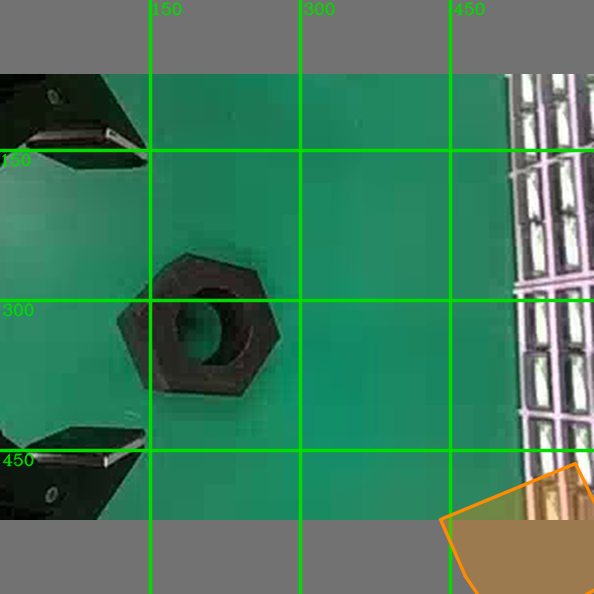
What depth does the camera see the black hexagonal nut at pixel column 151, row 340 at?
Roughly 25.8 cm.
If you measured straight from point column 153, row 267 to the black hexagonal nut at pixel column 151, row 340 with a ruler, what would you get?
About 7.2 cm, straight-line.
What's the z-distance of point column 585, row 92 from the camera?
That's 50.4 cm.
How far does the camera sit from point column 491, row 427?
Its depth is about 50.1 cm.
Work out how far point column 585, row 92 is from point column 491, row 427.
I get 44.0 cm.
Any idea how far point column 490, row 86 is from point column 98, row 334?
The distance is about 59.9 cm.
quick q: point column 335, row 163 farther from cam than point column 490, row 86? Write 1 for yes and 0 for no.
0
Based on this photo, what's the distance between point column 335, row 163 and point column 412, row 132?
13.2 cm
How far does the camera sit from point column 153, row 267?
Close to 31.1 cm.
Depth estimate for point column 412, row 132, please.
Maybe 47.8 cm.
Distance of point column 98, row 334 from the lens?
28.8 cm.
